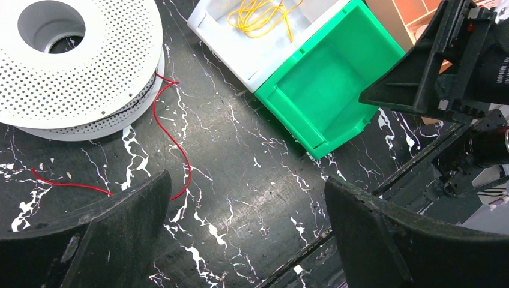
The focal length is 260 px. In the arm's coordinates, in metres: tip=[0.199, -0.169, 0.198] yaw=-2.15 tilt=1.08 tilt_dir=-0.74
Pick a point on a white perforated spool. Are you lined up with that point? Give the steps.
White perforated spool: pixel (64, 89)
Going straight down, the gripper lands at: (204, 185)
Error right in the picture ≈ -0.141 m
Error up in the picture ≈ 0.084 m
Picture right, in the arm's axes = (cos(yaw), sin(yaw)) = (cos(-2.15), sin(-2.15)) = (-0.547, -0.837)
Picture up, in the arm's axes = (-sin(yaw), cos(yaw)) = (0.837, -0.547)
Move = error right × picture right + error up × picture up = -0.141 × (-0.547, -0.837) + 0.084 × (0.837, -0.547) = (0.147, 0.072) m
Target = tip + move = (0.199, -0.169) + (0.147, 0.072) = (0.346, -0.097) m
Length of the move = √(0.147² + 0.072²) = 0.164 m
Lined up (within 0.02 m)? 0.164 ≥ 0.02, so no
